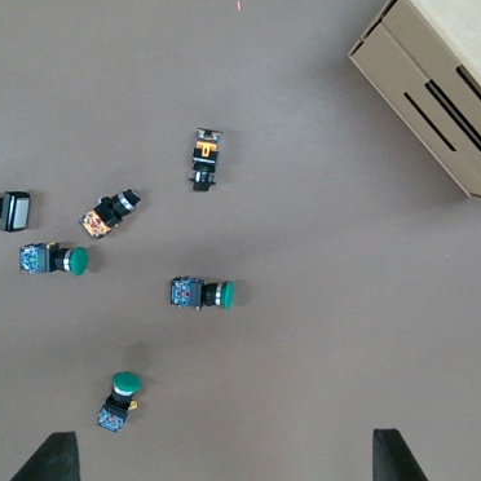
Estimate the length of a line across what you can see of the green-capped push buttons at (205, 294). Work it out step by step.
Real size: about 8.0 cm
Edge pixels: (170, 290), (232, 297)
Size in the image = sqrt((232 - 170)^2 + (297 - 290)^2) = 62 px
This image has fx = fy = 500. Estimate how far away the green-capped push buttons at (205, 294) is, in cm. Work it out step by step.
Distance from the camera = focal length * real size / size in the image = 500 * 8.0 / 62 = 64.5 cm
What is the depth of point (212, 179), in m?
0.630
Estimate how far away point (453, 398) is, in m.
0.702
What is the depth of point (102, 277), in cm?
67.4
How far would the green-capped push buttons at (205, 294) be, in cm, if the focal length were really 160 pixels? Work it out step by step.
Distance from the camera = focal length * real size / size in the image = 160 * 8.0 / 62 = 20.6 cm
